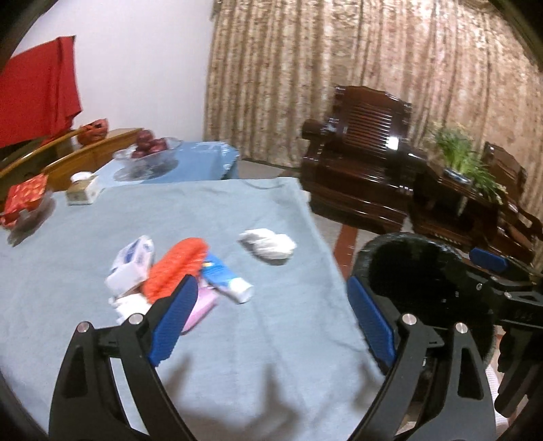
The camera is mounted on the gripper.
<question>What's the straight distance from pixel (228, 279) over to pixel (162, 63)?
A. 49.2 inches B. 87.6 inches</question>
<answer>B.</answer>
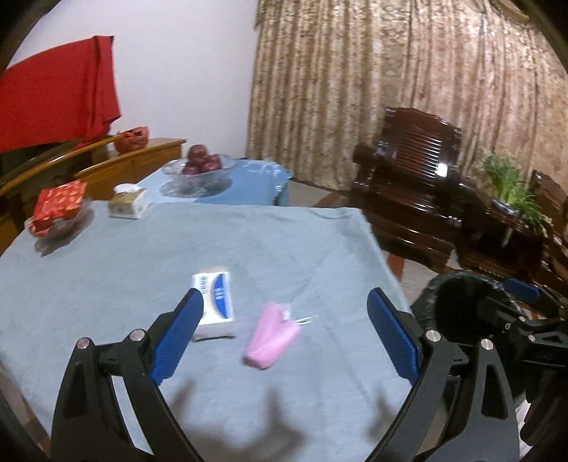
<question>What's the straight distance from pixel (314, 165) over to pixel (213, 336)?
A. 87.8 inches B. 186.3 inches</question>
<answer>A.</answer>
